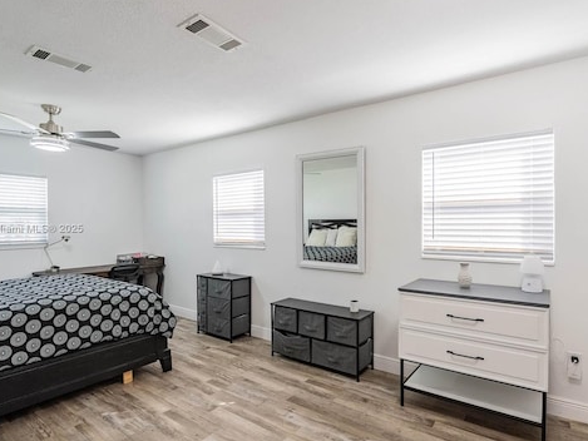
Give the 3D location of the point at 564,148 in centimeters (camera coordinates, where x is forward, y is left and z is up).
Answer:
(223, -197, 52)

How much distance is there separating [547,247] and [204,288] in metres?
3.76

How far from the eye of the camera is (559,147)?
2.25 metres

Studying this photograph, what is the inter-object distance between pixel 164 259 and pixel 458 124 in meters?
4.71

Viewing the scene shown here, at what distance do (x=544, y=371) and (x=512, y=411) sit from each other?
0.36 metres

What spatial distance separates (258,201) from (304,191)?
2.49 ft

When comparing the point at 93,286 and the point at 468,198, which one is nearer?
the point at 468,198

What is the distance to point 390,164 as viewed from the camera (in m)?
3.09

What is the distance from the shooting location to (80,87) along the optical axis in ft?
9.98

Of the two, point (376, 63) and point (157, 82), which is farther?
point (157, 82)

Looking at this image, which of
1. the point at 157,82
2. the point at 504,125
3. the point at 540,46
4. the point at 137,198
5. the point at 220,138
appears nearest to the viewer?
the point at 540,46

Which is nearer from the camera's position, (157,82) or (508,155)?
(508,155)

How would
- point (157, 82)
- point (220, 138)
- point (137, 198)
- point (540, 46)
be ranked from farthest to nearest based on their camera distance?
point (137, 198)
point (220, 138)
point (157, 82)
point (540, 46)

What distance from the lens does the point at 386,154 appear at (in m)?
3.11

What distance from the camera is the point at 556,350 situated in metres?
2.24

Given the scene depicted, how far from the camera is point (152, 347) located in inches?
128

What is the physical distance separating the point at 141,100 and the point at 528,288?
12.3 feet

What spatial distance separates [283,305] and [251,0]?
2.67 metres

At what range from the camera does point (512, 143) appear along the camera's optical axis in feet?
8.10

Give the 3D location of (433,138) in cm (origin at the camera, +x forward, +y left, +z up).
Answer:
(283, -124, 73)

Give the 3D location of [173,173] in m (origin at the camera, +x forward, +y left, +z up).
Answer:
(5.40, 1.85, 0.73)

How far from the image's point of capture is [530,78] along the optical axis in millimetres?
2379

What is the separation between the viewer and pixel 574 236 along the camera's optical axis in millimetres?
2187
